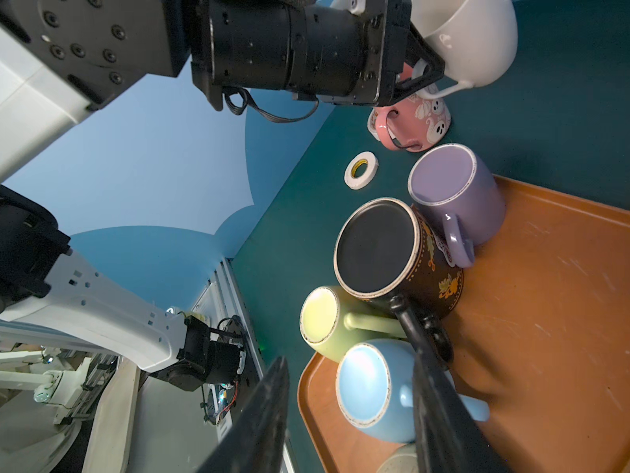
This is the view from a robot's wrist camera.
The white mug seen at column 467, row 40 or point column 102, row 342, farther from camera? Point column 102, row 342 is the more distant one.
In this photo, does point column 606, row 172 lie less than 16 cm from the point the shot was taken from? nope
Next: depth of point column 458, row 230 minus depth of point column 357, row 90. Roughly is fine. 6 cm, approximately.
